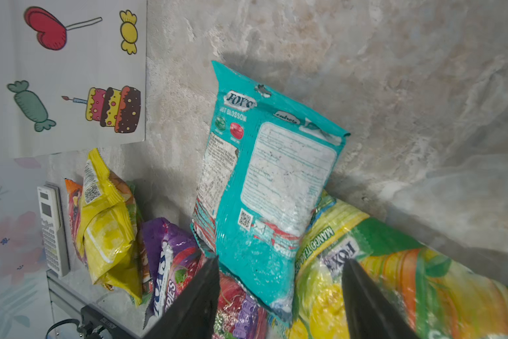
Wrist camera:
[request] fingertips to the green-yellow packet at (392,272) under 30 millimeters? Write 1 for yes and 0 for no.
[reply] 0
[request] To get the tool pointing straight at the teal snack packet at (269,170), which way do I go and by how much, in millimetres? Leave out the unit. Positive means left and down.
[reply] (+12, -5)
[request] What distance along the pointing axis separates the jaws from the teal snack packet at (269,170), in millimetres? Leave out the unit.
[reply] 67
